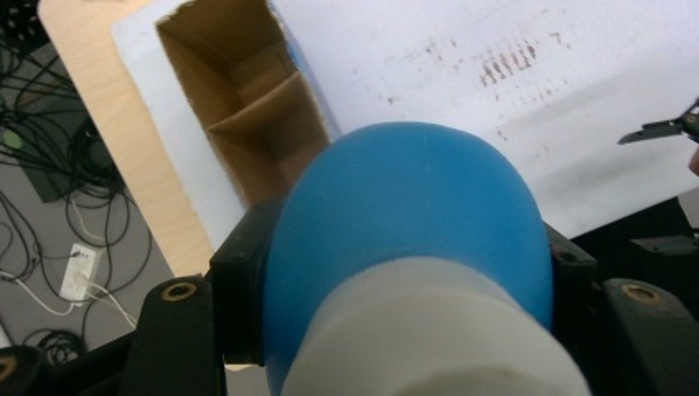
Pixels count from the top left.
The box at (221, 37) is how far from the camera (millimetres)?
390 millimetres
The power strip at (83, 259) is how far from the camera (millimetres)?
1234 millimetres
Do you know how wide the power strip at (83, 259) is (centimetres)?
9.9 centimetres
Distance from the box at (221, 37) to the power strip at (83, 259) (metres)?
1.218 metres
